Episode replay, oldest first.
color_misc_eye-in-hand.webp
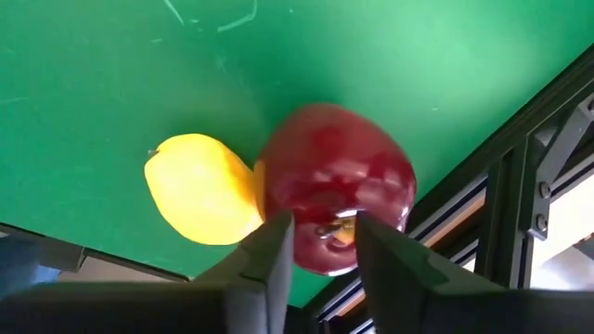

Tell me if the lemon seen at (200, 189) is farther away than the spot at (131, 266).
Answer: nope
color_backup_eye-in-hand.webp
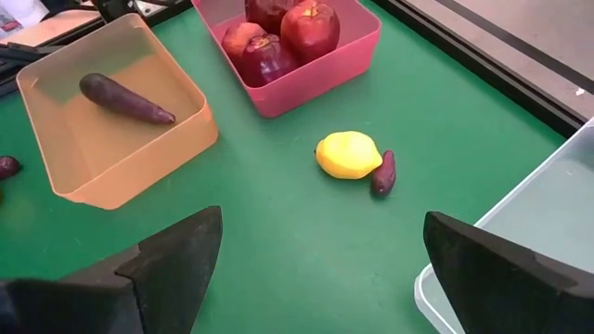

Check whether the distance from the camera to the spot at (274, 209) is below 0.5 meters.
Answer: yep
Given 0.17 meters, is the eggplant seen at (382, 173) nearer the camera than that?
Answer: nope
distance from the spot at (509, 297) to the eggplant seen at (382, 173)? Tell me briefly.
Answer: ~0.252 meters
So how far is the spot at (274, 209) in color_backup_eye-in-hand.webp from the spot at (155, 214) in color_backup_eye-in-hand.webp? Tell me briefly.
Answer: Just about 0.144 meters.
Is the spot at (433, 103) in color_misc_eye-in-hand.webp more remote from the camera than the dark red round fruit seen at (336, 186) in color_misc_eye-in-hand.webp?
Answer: yep
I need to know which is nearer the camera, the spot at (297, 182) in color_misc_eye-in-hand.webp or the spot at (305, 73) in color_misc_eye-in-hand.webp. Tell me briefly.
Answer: The closer one is the spot at (297, 182) in color_misc_eye-in-hand.webp.
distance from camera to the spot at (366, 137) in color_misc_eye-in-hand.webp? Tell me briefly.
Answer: 0.122 meters, roughly.
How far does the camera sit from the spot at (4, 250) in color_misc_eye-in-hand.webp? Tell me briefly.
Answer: Roughly 0.202 meters.
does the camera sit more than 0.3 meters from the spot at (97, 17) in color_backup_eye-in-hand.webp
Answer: yep
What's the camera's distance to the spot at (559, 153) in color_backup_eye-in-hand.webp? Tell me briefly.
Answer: Somewhere near 0.310 meters.
